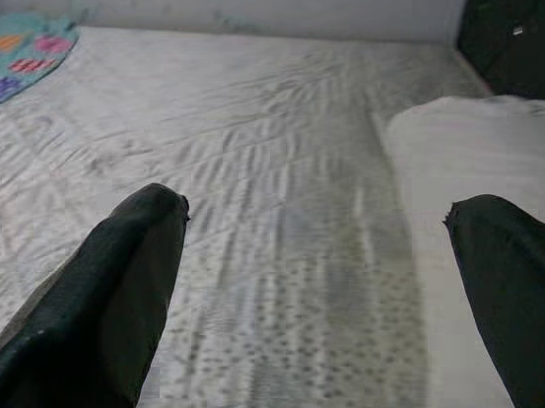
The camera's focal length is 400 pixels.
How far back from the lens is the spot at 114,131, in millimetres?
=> Close to 871 mm.
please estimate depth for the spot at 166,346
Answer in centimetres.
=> I'd estimate 47.9 cm.
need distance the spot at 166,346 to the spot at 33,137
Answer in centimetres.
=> Estimated: 61.1 cm.
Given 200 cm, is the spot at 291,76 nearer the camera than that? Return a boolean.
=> True
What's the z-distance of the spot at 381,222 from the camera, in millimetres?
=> About 659 mm.
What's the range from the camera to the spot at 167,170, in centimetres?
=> The spot at 167,170 sits about 75.5 cm away.
